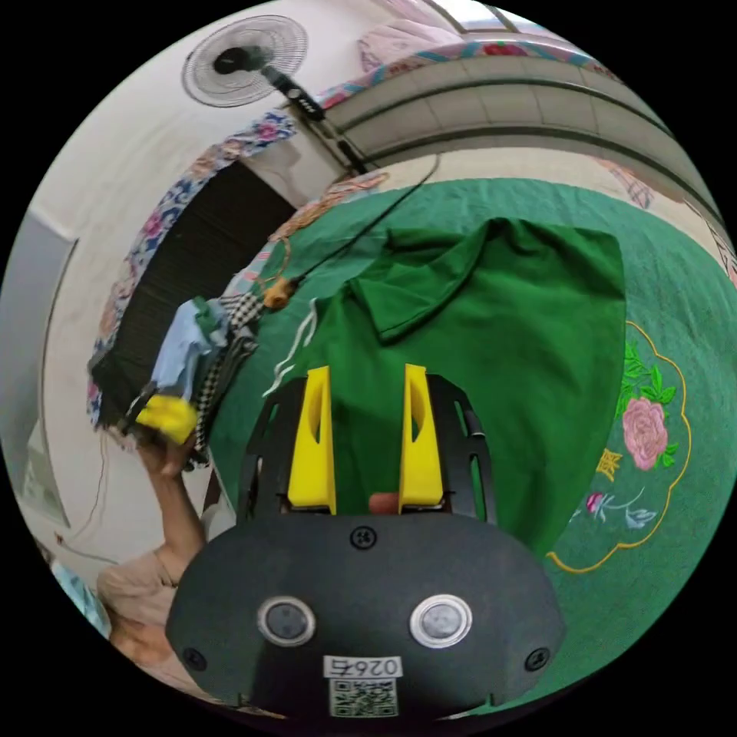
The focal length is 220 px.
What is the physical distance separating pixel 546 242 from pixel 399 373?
0.283 metres

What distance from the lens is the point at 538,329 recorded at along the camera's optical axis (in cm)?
20.2

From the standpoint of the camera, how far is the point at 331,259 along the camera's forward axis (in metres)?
0.515

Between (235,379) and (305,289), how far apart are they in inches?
13.95

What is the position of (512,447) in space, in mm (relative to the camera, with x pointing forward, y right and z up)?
(187, 147, -77)

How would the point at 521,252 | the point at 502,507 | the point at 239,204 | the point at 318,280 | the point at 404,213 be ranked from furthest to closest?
the point at 239,204 → the point at 318,280 → the point at 404,213 → the point at 521,252 → the point at 502,507

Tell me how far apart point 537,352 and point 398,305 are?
196 millimetres

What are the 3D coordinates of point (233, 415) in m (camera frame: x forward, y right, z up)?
(0.541, -0.394, -0.121)

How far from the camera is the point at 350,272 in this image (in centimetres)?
45.8

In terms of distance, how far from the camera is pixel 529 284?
21.9 cm

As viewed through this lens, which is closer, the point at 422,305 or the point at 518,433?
the point at 518,433

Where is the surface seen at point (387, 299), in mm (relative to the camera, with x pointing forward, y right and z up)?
(313, 25, 111)

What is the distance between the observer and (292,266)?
24.74 inches

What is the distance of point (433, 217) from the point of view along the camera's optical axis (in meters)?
0.345

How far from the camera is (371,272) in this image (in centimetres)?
35.7

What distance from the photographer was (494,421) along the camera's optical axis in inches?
8.20

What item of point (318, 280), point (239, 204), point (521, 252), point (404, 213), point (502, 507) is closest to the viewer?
point (502, 507)

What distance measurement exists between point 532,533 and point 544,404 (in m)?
0.133

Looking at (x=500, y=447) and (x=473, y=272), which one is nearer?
(x=500, y=447)

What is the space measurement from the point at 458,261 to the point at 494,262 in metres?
0.053

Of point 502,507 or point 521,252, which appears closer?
point 502,507

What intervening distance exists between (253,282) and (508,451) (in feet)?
3.338

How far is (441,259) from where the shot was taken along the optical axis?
29.7cm
